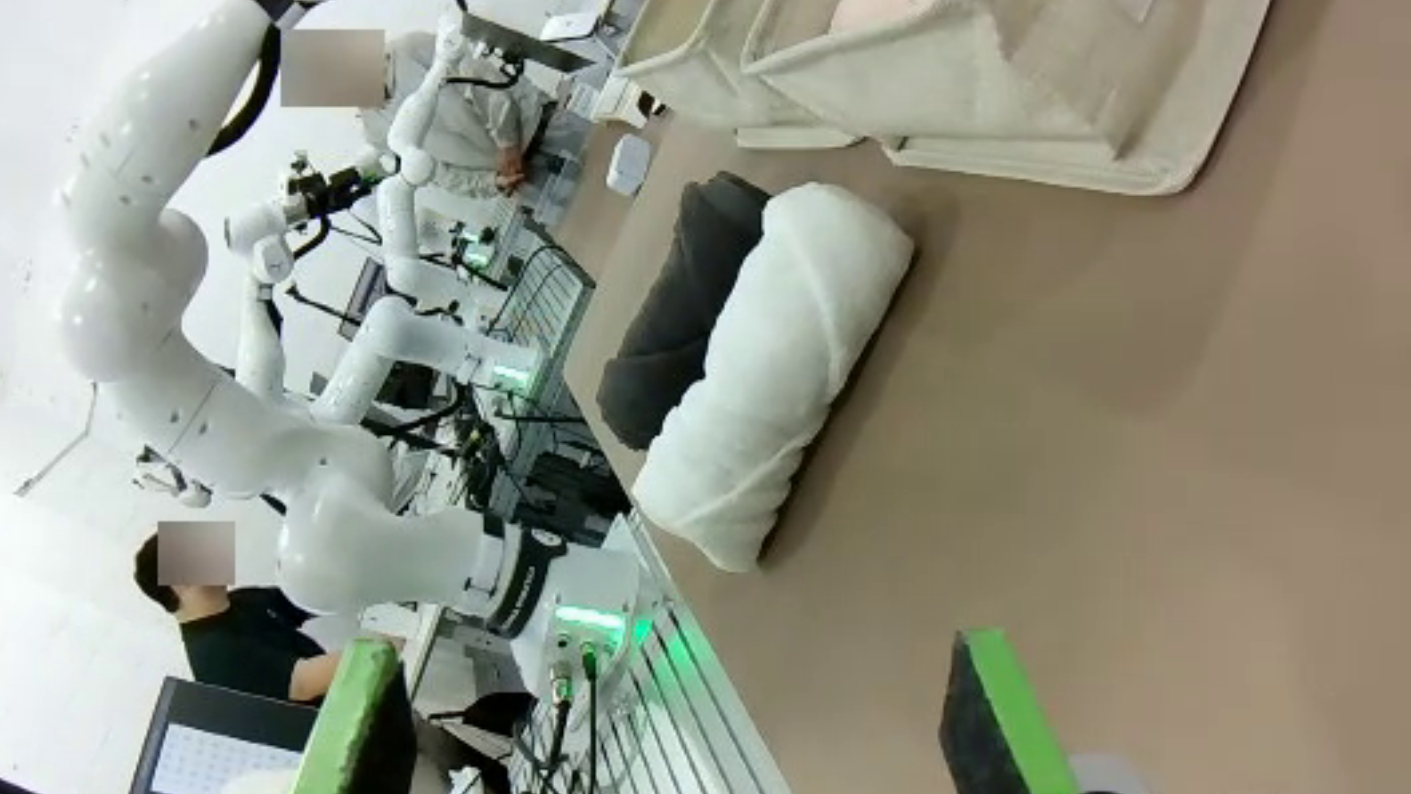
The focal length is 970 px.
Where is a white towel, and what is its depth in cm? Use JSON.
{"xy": [816, 284], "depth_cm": 49.4}
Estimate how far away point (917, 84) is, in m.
0.39
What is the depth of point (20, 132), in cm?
377.1
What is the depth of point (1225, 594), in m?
0.27
